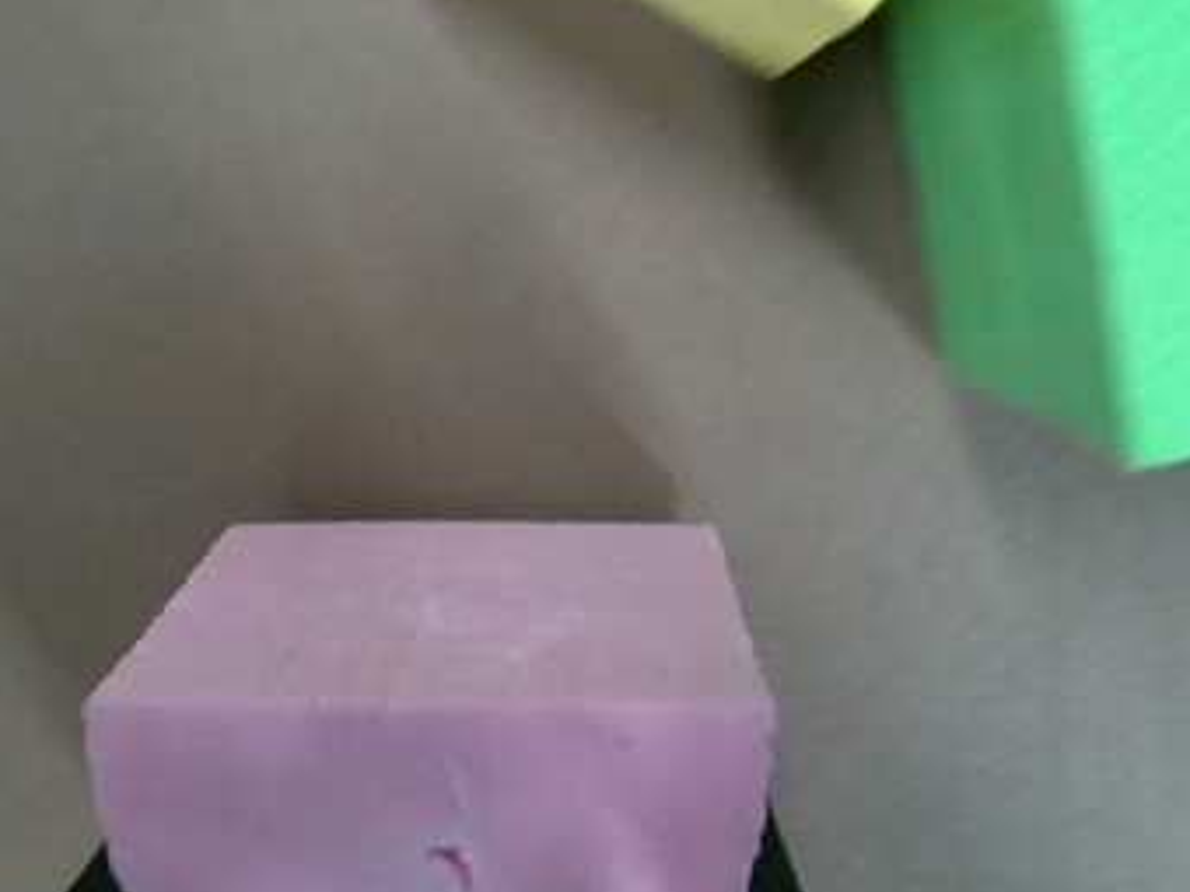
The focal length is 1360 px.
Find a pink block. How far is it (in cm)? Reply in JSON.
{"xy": [432, 778], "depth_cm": 12.2}
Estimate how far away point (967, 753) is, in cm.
19.1
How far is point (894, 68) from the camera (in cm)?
17.7
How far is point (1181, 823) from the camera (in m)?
0.193
